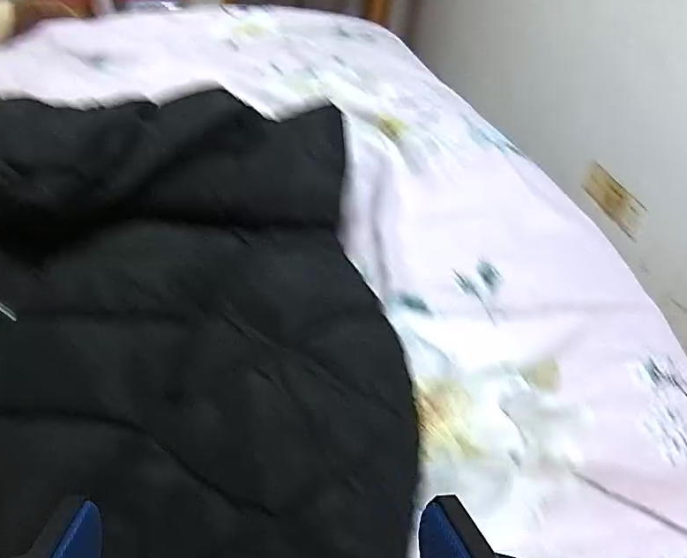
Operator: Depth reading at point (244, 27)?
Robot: 113.9 cm
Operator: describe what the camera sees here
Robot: A dark quilted piece of clothing is spread on a bed with pale floral bedding beside a light wall, with two gripper tips at the bottom edge.
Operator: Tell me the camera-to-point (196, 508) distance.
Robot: 21.6 cm
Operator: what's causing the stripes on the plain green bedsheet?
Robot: It's pale pink with a floral print, not green.
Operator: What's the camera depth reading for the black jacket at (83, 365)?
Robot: 27.3 cm
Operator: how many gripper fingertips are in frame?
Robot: Two gripper fingertips are visible.
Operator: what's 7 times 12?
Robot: 7 times 12 is 84.
